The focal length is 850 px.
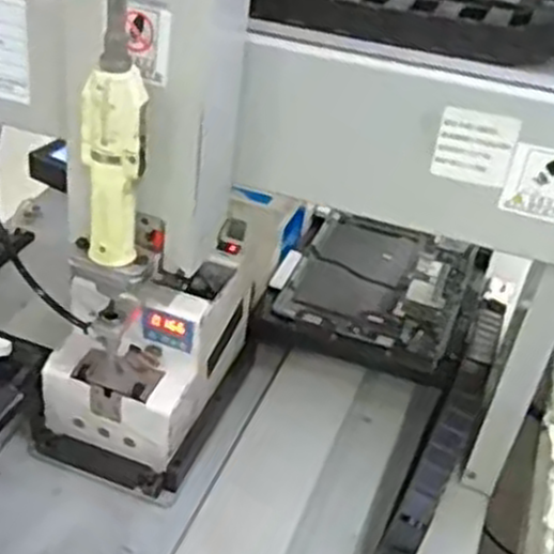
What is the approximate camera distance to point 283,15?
642mm

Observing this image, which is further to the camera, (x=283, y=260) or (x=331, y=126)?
(x=283, y=260)

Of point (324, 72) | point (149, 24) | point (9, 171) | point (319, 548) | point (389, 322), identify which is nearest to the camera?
point (149, 24)

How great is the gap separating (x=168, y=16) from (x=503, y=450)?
44.9 centimetres

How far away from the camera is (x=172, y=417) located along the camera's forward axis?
0.681 metres

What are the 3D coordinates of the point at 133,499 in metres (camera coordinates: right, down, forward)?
(-0.121, 0.189, 0.703)

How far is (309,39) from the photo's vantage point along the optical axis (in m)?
0.631

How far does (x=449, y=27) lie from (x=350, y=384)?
369 mm

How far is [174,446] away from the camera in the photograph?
2.311ft

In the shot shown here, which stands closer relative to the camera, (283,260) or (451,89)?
(451,89)

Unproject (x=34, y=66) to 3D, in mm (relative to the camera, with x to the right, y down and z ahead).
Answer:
(-193, -167, 679)

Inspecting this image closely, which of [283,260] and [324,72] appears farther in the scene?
[283,260]

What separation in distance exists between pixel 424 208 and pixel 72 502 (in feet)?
1.213

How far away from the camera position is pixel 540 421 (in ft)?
2.595

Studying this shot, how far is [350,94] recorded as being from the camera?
0.631m

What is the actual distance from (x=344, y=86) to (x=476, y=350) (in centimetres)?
27.8

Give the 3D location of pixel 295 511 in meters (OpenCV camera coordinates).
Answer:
(0.015, 0.195, 0.703)

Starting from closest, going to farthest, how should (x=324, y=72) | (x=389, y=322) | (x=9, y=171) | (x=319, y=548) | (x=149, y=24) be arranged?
(x=149, y=24)
(x=324, y=72)
(x=319, y=548)
(x=389, y=322)
(x=9, y=171)

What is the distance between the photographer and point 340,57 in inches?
24.50

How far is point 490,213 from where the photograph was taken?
633 mm

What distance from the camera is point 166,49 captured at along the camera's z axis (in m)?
0.561

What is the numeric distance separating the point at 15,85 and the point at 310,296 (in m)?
0.342

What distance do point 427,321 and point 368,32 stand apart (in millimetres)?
308
